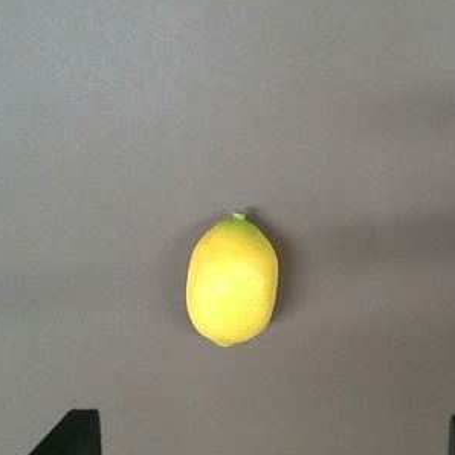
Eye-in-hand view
How wide is the yellow lemon where the fingers would close on it? Reply in plain English.
About 0.062 meters, judging by the image.
How far does the yellow lemon extend at its longest? Reply in plain English.
It's 0.093 meters long.
How far from the camera would you say the yellow lemon is? Reply in plain English.
I'd say 0.383 meters.
